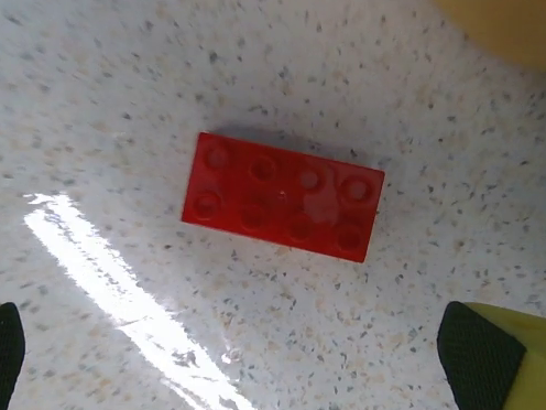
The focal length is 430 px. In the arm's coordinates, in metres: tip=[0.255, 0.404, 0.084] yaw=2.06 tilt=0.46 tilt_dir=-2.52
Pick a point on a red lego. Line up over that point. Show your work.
Red lego: at (314, 204)
Going straight down, the gripper lands at: (241, 255)
Offset right in the image: about 0.025 m
Offset up in the image: about 0.021 m
Image right, in the arm's axes = (cos(yaw), sin(yaw)) = (cos(2.06), sin(2.06)) = (-0.470, 0.883)
Image up, in the arm's axes = (-sin(yaw), cos(yaw)) = (-0.883, -0.470)
Move = offset right * image right + offset up * image up = 0.025 * (-0.470, 0.883) + 0.021 * (-0.883, -0.470) = (-0.030, 0.012) m
New position = tip + move = (0.255, 0.404) + (-0.030, 0.012) = (0.225, 0.416) m
Length of the move = sqrt((-0.030)^2 + 0.012^2) = 0.032 m
Lined up before moving (within 0.02 m)? 0.032 >= 0.02, so no
